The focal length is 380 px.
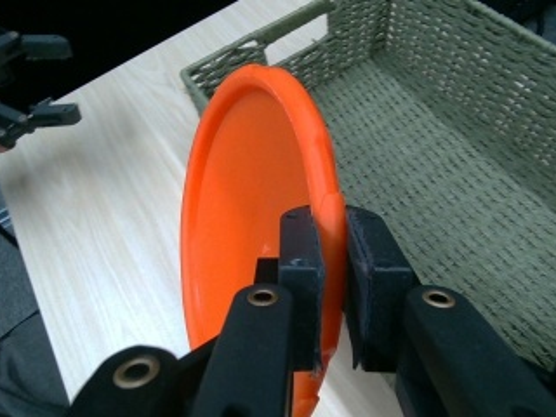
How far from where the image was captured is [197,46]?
55.7 cm

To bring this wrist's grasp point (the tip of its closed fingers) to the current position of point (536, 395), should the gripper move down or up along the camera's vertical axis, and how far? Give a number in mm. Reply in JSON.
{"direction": "down", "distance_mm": 17}

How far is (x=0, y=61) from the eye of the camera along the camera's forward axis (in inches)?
15.01

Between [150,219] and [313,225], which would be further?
[150,219]

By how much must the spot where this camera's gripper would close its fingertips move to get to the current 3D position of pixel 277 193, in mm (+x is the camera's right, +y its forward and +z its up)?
(-13, 68, 14)

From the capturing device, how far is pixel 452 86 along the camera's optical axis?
41.6cm

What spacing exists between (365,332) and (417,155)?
1.200ft

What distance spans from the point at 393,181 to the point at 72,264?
36.1cm

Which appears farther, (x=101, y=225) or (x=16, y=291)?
(x=16, y=291)

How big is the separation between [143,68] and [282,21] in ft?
0.895

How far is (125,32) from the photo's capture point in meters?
0.707

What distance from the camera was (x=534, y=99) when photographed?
1.106 ft

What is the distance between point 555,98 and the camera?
318mm

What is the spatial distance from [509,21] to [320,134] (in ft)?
1.061

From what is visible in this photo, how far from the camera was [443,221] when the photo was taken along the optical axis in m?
0.367

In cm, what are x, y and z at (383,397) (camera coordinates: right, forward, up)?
(8.7, 31.0, -15.7)

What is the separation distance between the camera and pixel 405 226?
1.217 ft

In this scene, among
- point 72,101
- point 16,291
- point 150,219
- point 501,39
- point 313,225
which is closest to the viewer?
point 313,225

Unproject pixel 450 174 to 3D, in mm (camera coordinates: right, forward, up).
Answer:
(181, 388, 35)

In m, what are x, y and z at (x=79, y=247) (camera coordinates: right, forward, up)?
(-0.223, 0.430, -0.044)

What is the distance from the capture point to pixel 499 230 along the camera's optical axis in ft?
1.159

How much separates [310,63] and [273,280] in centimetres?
39.5

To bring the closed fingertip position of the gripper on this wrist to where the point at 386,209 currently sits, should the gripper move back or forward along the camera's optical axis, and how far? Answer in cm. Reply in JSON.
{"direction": "forward", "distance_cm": 27.1}

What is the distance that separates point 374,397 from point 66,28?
73.5cm

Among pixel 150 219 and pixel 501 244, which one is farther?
pixel 150 219

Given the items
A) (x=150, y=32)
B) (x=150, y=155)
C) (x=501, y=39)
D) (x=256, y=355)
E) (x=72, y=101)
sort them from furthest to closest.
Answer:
1. (x=150, y=32)
2. (x=72, y=101)
3. (x=150, y=155)
4. (x=501, y=39)
5. (x=256, y=355)

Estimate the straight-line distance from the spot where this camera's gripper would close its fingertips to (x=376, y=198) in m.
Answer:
0.293
